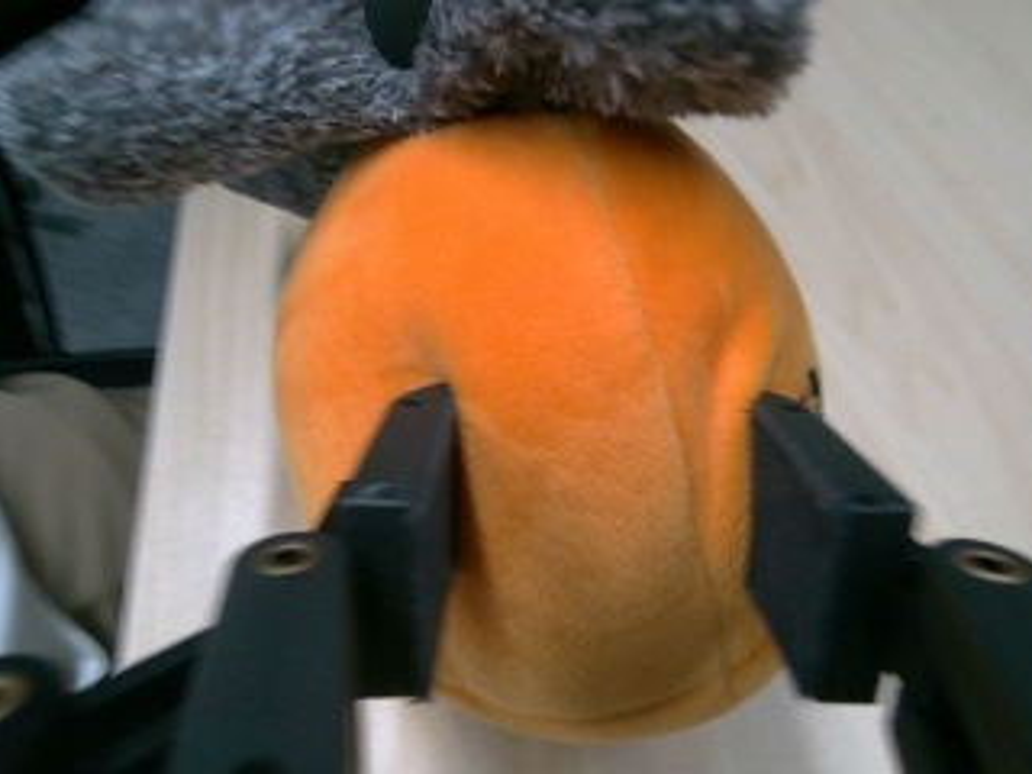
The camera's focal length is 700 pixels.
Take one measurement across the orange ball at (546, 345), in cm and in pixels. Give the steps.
Physical span ≈ 8.3 cm
Endpoints: (501, 722), (573, 120)
Span in pixels = √((573 − 501)² + (722 − 120)²) = 606 px
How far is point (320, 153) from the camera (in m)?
0.134
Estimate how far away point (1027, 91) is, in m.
0.361
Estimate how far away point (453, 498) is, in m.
0.087
